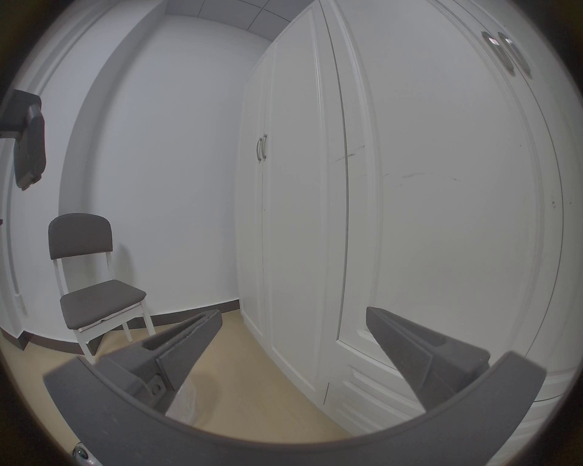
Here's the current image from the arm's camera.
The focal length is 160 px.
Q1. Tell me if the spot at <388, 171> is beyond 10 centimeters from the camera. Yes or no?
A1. yes

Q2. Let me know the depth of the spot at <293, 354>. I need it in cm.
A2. Depth: 51.2 centimeters.

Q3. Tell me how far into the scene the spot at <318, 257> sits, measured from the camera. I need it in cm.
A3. About 39.0 centimeters from the camera.

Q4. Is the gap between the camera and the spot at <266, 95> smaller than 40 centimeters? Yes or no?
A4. no

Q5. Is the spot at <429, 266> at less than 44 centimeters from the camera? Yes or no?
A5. yes

